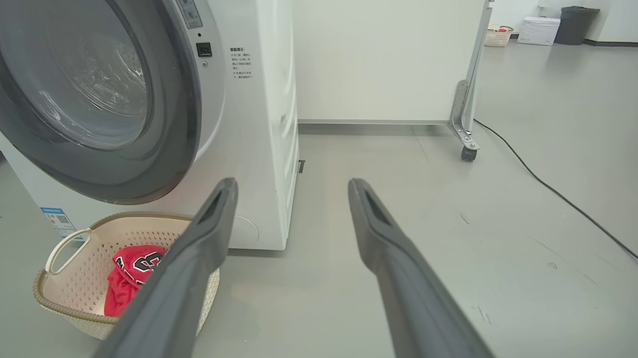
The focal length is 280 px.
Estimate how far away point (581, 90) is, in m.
1.44
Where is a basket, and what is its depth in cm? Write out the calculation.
Location: (70, 288)
Opposite edges: (62, 316), (139, 212)
Size in pixels = √((139 - 62)² + (316 - 212)²) = 129 px
Actual size ≈ 22.3 cm
Distance from the camera = focal length × actual size / size in pixels = 280 × 22.3 / 129 = 48.4 cm
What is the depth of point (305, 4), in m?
0.89
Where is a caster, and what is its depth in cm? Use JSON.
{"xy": [467, 153], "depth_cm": 91.3}
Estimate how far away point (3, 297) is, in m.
0.60
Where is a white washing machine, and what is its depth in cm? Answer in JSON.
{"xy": [121, 52], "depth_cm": 45.1}
